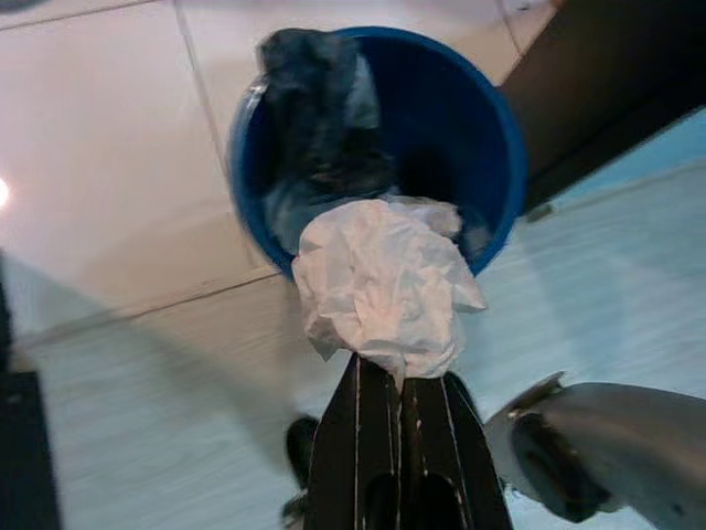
The crumpled white tissue at 381,275 is at a depth of 95mm.
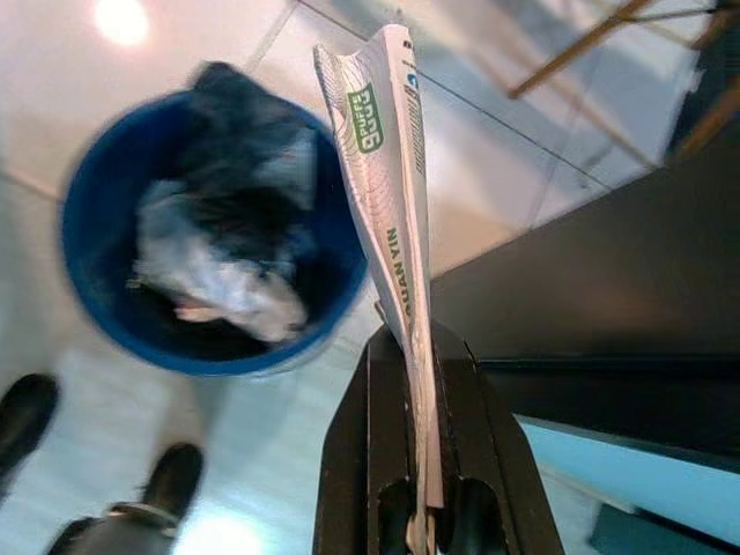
The folded white paper wrapper at 386,175 is at a depth of 104mm.
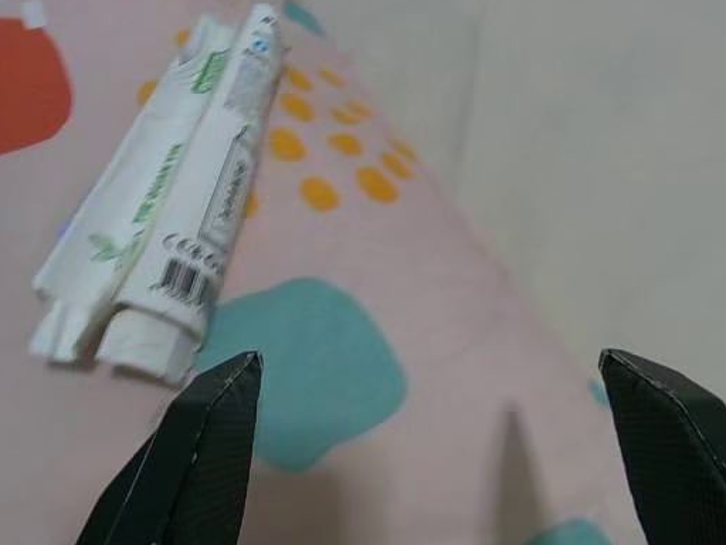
Point 701,544 is at a depth of 74mm.
